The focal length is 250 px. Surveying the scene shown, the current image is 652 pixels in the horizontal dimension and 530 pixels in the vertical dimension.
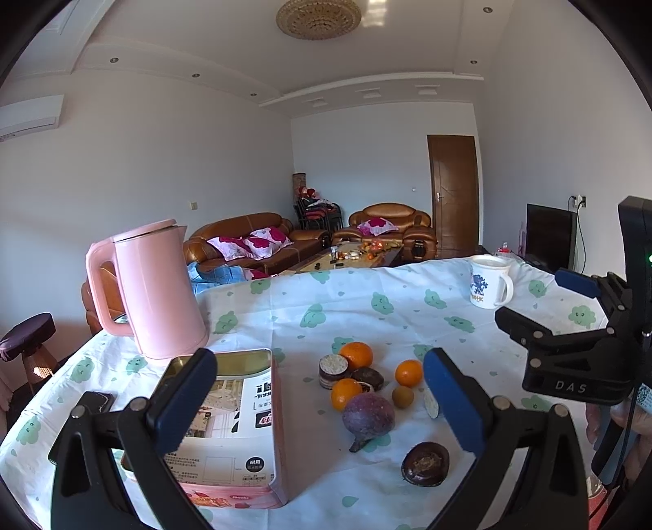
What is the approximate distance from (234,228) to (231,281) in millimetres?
1609

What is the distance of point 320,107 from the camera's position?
381.1cm

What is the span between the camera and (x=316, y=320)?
0.471 m

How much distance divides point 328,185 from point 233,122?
6.997 ft

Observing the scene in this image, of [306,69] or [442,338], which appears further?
[306,69]

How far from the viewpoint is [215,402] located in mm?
272

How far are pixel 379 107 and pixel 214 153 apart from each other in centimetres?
300.3

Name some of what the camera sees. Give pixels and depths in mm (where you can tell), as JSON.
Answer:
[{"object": "dark brown fruit", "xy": [425, 464], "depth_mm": 149}, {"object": "pink kettle", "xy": [157, 289], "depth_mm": 330}, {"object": "open pink tin box", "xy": [232, 424], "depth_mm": 238}, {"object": "purple passion fruit", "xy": [368, 415], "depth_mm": 199}, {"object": "black phone", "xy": [94, 401]}, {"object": "white mug", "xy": [489, 281], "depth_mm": 417}]

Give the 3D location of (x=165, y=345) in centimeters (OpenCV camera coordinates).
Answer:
(-25.5, 11.0, 34.6)

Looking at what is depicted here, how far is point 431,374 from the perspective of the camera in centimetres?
9.8

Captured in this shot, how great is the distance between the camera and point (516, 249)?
7.897ft

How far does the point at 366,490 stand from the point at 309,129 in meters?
5.168

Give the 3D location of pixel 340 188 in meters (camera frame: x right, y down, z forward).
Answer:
(0.388, -1.679, 4.416)

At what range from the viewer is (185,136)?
2.352 m

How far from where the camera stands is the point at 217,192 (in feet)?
9.768

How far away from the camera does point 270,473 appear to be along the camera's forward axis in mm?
177

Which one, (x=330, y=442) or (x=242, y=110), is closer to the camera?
(x=330, y=442)

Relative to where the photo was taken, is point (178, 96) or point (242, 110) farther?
point (242, 110)
